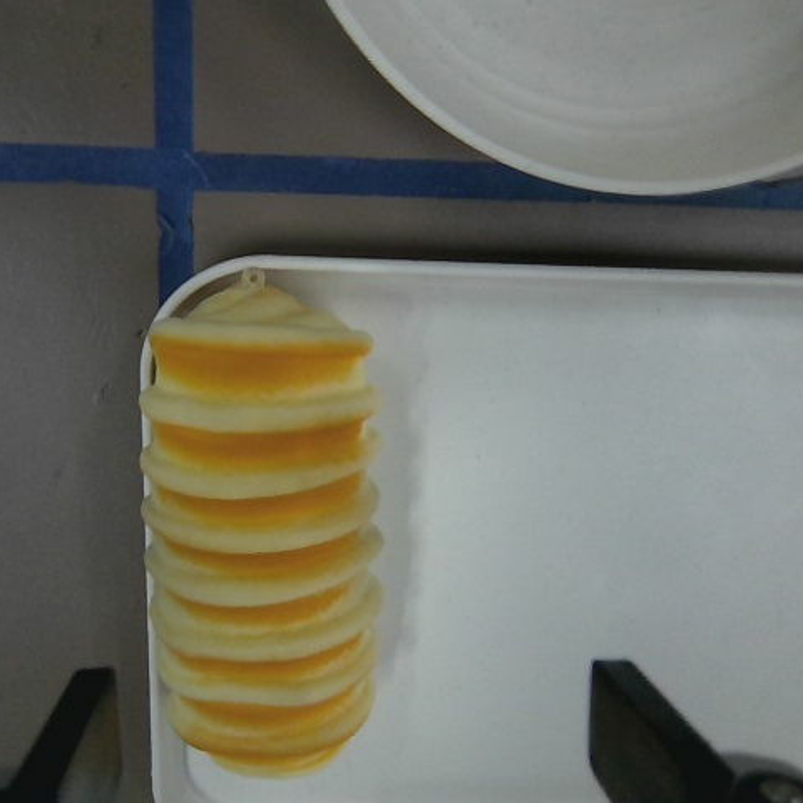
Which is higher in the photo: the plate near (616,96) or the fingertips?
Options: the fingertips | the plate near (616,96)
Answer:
the plate near (616,96)
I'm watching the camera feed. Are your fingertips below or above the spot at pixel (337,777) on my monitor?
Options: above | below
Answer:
above
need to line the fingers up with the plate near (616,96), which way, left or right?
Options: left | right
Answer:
right
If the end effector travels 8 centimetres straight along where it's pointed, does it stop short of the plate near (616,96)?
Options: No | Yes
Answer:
No
